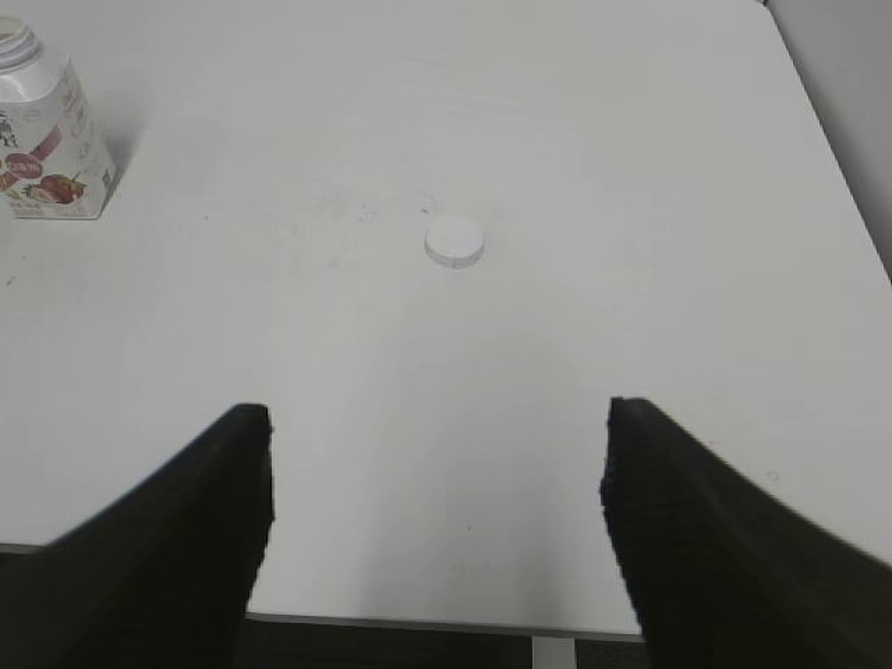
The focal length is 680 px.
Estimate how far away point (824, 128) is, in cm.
56.3
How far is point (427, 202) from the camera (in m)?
0.468
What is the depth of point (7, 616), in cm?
6.3
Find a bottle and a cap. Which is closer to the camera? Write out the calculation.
Bottle: pixel (49, 138), depth ≈ 39.2 cm
Cap: pixel (455, 241), depth ≈ 44.3 cm
Comparison: 39.2 < 44.3
Answer: bottle
